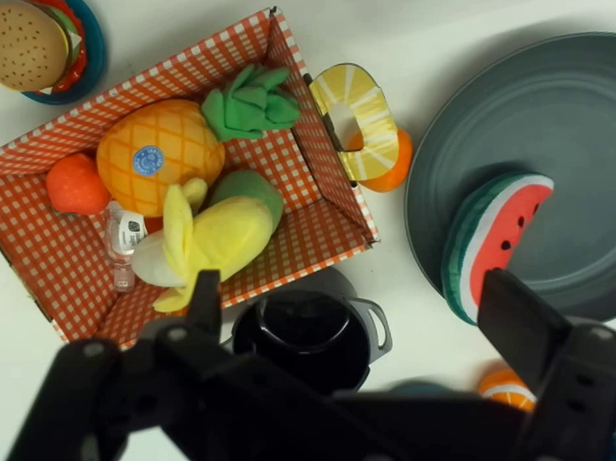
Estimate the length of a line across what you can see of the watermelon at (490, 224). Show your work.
True size ≈ 12.2 cm
Opposite edges: (446, 301), (521, 173)
Size in pixels = √((521 − 446)² + (301 − 173)²) = 148 px
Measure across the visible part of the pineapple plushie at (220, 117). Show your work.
True size ≈ 15.5 cm
Opposite edges: (107, 188), (286, 77)
Size in pixels = √((286 − 107)² + (188 − 77)²) = 211 px
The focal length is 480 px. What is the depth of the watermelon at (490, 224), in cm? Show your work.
Depth = focal length × true size / size in pixels = 480 × 12.2 / 148 = 39.6 cm
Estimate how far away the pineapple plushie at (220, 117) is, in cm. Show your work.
Depth = focal length × true size / size in pixels = 480 × 15.5 / 211 = 35.3 cm
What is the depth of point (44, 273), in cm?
39.0
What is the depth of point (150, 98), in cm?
36.2
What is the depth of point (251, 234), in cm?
33.3
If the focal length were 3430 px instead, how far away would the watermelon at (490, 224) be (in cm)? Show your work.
Depth = focal length × true size / size in pixels = 3430 × 12.2 / 148 = 282.7 cm
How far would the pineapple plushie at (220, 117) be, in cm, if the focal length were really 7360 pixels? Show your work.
Depth = focal length × true size / size in pixels = 7360 × 15.5 / 211 = 540.7 cm
